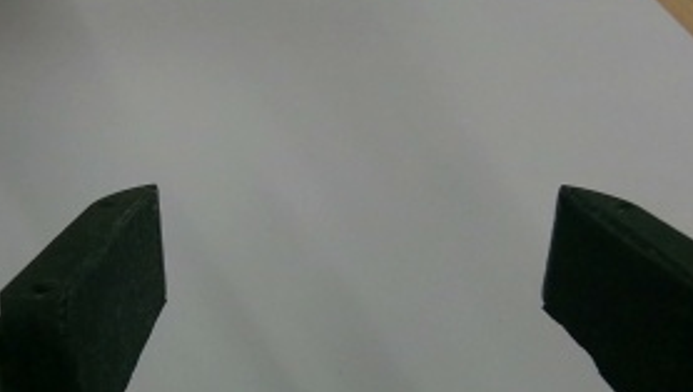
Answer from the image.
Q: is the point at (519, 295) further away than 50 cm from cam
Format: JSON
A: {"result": false}
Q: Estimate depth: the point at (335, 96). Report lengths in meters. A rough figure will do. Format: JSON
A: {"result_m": 0.25}
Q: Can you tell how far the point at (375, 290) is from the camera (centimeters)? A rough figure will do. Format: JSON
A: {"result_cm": 21}
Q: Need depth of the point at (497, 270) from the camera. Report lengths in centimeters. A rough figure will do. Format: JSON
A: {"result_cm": 23}
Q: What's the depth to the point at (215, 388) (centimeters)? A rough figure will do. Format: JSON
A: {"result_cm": 18}
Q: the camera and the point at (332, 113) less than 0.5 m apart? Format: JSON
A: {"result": true}
